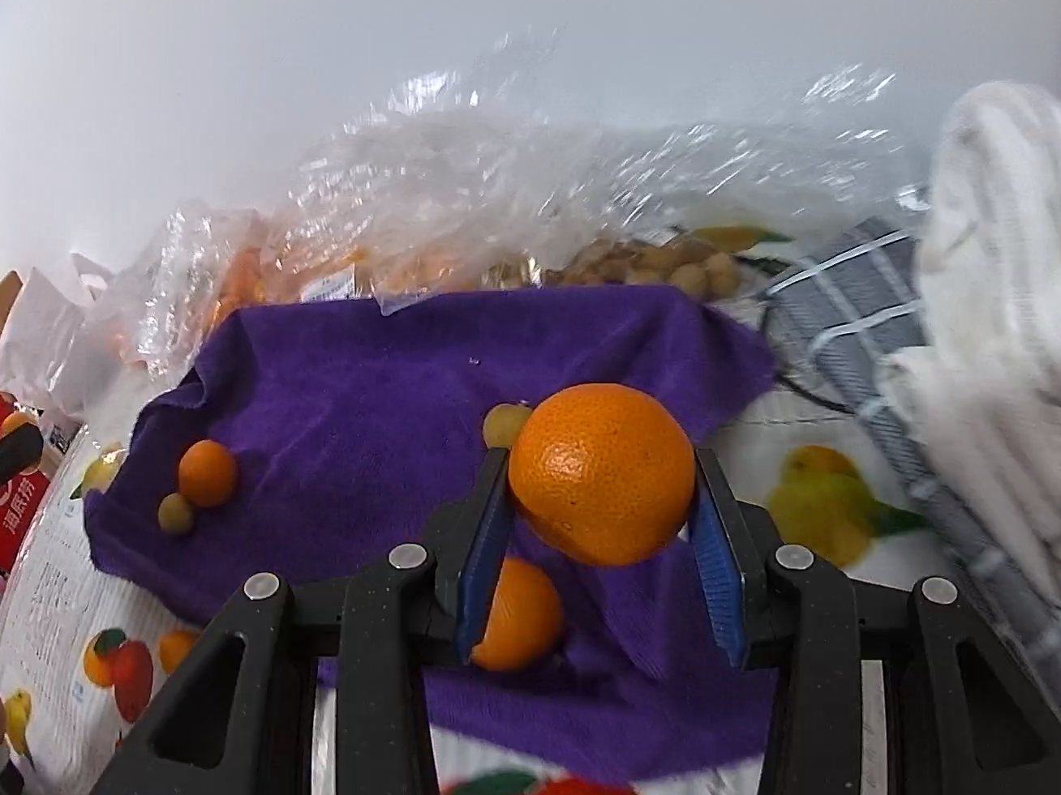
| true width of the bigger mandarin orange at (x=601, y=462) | 39 millimeters. |
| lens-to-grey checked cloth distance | 229 millimeters. |
